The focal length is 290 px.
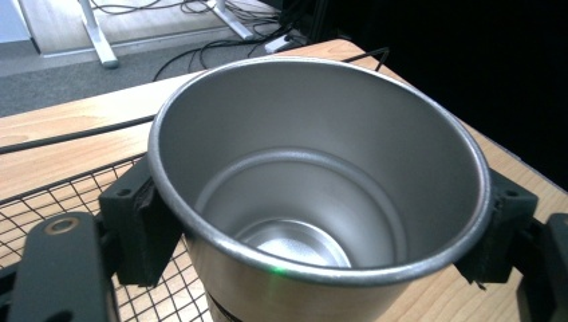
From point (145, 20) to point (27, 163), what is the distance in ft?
5.36

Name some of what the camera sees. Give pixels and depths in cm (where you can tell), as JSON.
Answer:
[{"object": "cup", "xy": [315, 195], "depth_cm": 12.6}, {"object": "basket", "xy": [66, 195]}]

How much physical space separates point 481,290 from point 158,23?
1.84 meters

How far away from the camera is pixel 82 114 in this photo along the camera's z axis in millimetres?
324

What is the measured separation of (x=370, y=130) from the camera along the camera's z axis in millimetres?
110

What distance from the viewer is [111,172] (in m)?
0.29

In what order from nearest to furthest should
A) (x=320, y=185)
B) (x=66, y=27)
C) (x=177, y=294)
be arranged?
(x=320, y=185), (x=177, y=294), (x=66, y=27)

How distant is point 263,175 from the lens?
0.12 m

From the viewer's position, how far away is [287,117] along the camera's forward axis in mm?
116

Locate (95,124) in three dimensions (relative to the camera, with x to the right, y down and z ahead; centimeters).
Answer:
(-20.7, -4.1, 31.8)

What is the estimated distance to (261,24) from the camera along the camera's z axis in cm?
179.0

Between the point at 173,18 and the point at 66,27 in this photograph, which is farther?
the point at 173,18

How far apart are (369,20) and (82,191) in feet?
4.20

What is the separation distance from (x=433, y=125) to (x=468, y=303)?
24.2 cm

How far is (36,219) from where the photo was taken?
24.2 centimetres

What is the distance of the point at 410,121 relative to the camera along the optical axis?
0.10m

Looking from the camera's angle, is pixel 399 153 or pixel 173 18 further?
pixel 173 18

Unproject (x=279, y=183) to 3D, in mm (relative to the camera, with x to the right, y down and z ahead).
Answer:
(-2, 9, 125)
